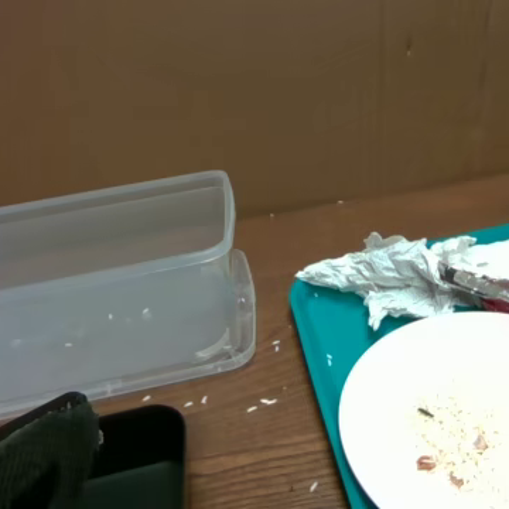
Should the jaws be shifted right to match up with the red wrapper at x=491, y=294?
Yep.
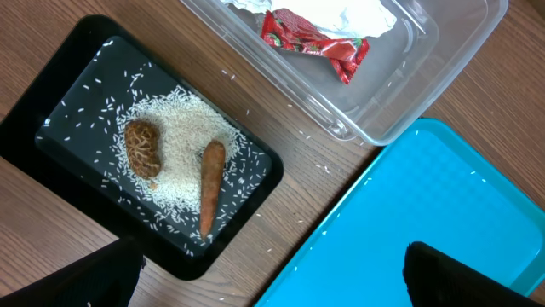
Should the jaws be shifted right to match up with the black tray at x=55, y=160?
Nope.
